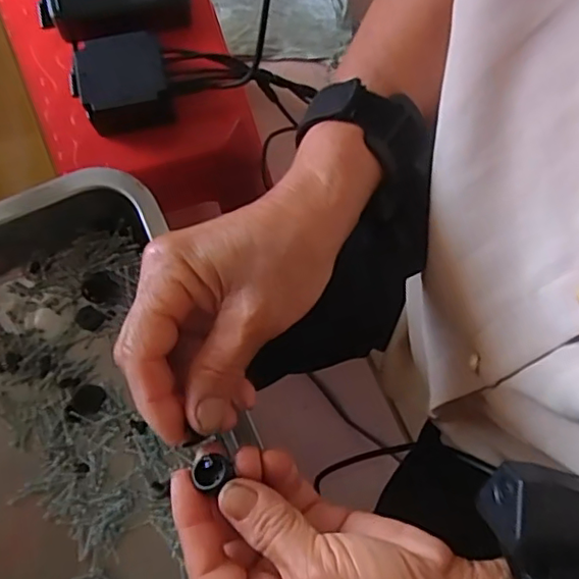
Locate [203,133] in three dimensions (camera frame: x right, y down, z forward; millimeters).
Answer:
(-88, -160, 612)

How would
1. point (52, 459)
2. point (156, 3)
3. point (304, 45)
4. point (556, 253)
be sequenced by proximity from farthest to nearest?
point (304, 45), point (156, 3), point (52, 459), point (556, 253)

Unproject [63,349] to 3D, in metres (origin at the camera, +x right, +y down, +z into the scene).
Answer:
(-0.138, 0.036, 0.365)

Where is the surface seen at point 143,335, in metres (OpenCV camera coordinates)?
(-0.059, 0.019, 0.240)

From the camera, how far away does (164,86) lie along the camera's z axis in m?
0.549

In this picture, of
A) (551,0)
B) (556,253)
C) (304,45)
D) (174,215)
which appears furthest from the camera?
(304,45)

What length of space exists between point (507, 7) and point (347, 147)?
82mm

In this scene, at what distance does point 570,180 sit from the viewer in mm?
233

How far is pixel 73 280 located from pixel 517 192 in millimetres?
261

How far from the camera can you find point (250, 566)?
0.265 m

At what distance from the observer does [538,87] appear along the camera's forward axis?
0.755 feet

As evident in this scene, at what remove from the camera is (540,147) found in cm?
23.9

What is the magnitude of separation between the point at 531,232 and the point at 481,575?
0.470 feet

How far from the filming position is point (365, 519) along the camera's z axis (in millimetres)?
273

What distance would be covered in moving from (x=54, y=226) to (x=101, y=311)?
0.058 meters

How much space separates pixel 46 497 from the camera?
34.7 cm

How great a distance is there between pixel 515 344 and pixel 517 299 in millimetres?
23

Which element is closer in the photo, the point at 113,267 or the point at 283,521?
the point at 283,521

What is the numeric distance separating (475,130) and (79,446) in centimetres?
27.6

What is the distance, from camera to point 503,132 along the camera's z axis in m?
0.247

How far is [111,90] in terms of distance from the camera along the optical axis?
1.773 ft

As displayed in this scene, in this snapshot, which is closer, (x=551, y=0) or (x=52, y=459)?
(x=551, y=0)

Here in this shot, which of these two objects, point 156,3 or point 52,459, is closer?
point 52,459
